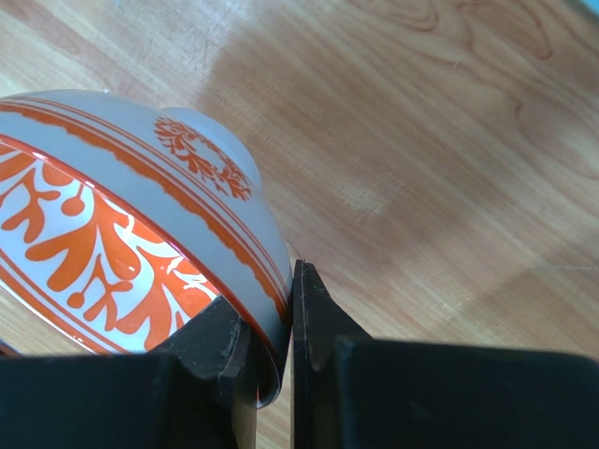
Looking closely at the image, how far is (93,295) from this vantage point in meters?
0.16

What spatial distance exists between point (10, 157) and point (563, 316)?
0.716ft

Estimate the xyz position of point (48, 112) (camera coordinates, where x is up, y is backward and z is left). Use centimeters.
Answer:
(2.3, -9.0, 5.2)

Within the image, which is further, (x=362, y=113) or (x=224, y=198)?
(x=362, y=113)

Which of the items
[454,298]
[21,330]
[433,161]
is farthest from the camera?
[21,330]

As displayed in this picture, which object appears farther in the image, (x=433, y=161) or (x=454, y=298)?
(x=454, y=298)

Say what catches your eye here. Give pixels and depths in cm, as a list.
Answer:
- small red-and-white patterned ceramic bowl (95,219): 15.9 cm

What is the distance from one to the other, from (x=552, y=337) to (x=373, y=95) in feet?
0.44

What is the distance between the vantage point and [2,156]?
124 millimetres

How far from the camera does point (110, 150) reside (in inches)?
3.40

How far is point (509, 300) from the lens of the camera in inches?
7.93

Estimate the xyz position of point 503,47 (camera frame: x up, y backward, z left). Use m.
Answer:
(0.059, -0.151, -0.067)

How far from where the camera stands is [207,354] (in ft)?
0.24

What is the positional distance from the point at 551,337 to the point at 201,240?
0.18 metres

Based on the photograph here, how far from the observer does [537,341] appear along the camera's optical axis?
0.21 meters

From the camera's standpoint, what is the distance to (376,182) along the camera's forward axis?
18.9 cm

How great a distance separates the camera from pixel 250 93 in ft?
0.60

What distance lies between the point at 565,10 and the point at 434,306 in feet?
0.42
